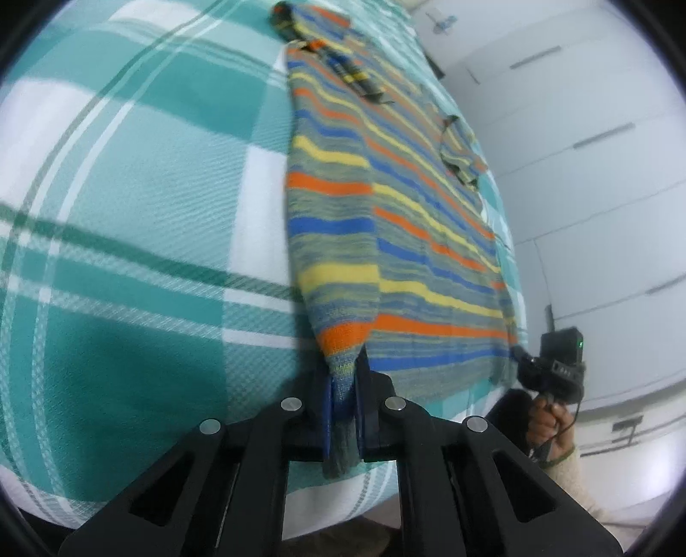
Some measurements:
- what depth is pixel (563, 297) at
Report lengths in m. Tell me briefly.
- Looking through the camera, pixel (563, 297) is about 0.880 metres away.
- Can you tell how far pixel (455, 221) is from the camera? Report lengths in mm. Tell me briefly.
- Along the camera's viewing axis, pixel (455, 221) is 275 millimetres out.
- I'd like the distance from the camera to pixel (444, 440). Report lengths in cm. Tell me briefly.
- From the lens, pixel (444, 440) is about 6.6 centimetres away.
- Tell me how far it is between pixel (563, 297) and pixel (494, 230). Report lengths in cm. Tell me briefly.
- Going straight from pixel (563, 297) to pixel (494, 230) covers 88.9 centimetres.
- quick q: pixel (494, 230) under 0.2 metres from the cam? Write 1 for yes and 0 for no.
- 0
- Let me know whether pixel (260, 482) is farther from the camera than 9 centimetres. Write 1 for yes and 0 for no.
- 0
